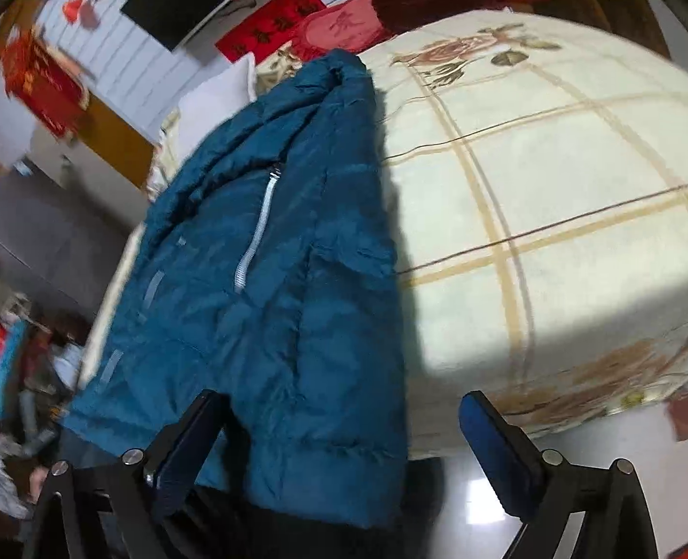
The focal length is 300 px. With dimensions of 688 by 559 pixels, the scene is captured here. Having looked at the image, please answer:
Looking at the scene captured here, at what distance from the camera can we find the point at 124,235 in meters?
1.659

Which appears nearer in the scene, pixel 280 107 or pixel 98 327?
pixel 280 107

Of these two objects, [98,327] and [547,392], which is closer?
[547,392]

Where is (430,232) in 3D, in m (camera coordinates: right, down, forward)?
(0.042, -0.023, 0.140)

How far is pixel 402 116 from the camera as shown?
232 mm

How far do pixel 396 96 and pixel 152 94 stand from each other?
4.965 ft

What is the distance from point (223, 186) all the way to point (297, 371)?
297 millimetres

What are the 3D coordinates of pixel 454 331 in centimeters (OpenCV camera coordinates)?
(4.2, 1.9, 10.6)

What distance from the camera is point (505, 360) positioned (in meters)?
0.090

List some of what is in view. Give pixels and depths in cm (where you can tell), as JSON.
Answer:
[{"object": "red cushion", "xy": [338, 30]}, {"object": "cream bedspread", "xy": [551, 185], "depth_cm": 11.4}, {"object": "white pillow", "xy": [222, 93], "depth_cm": 88.0}]

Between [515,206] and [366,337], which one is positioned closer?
[366,337]

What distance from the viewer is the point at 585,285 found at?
8.3 cm

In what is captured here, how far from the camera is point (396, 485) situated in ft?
0.230

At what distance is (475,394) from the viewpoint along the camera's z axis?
0.278 feet

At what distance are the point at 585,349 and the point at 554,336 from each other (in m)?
0.013

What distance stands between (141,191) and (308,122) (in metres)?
1.793

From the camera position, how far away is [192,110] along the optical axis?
930mm

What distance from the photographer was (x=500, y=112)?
6.53 inches
